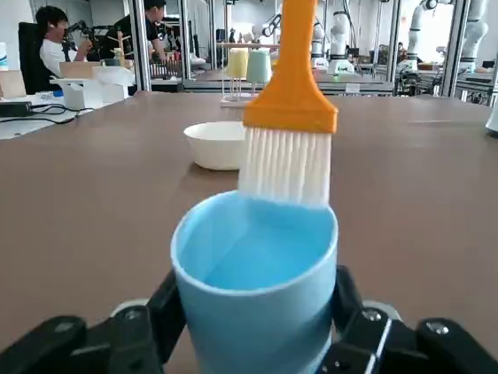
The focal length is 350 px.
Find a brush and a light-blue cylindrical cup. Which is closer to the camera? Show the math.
Brush: at (291, 120), depth ≈ 14.2 cm
Light-blue cylindrical cup: at (255, 261), depth ≈ 16.8 cm
Compare the depths: 14.2 < 16.8
Closer: brush
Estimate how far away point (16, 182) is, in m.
0.416
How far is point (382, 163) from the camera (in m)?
0.511
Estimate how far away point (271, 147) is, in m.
0.146
